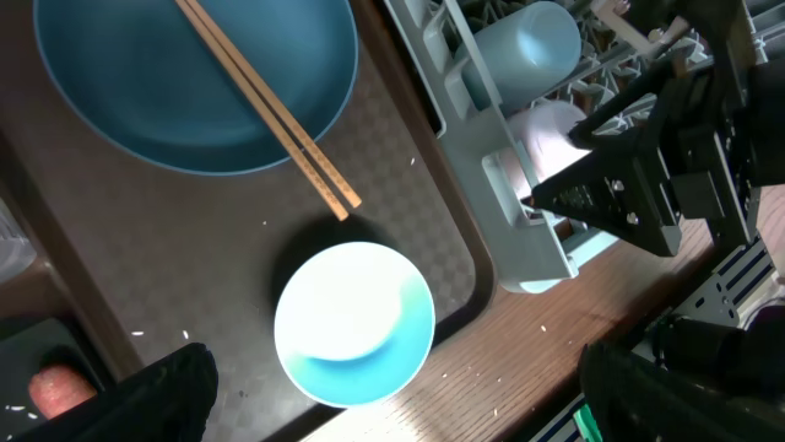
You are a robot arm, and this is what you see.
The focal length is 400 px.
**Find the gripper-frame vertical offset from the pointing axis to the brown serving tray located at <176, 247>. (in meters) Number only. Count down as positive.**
0.077

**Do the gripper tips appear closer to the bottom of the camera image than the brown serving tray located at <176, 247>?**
yes

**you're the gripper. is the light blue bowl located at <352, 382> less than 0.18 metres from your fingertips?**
no

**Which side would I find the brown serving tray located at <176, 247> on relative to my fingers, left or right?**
left

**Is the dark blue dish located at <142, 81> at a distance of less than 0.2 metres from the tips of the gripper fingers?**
no

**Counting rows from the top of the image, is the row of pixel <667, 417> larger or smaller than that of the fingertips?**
larger

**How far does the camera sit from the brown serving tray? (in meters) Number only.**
0.300

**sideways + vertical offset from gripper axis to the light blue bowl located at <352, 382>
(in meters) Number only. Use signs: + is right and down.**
-0.033, 0.181

